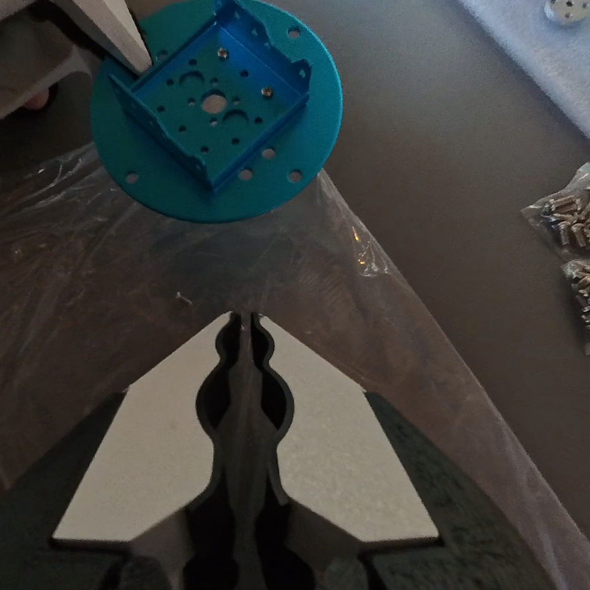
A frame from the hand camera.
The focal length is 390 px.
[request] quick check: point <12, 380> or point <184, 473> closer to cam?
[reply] That would be point <184, 473>.
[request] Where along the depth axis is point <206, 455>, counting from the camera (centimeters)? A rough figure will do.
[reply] Estimated at 7 cm.
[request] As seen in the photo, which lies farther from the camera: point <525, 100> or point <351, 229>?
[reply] Point <525, 100> is the farther one.
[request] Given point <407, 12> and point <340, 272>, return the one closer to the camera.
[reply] Pretty sure it's point <340, 272>.
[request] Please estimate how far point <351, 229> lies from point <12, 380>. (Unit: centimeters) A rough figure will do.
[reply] I get 15 cm.
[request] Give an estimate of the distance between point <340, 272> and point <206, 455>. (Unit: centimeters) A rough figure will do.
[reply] They're about 11 cm apart.
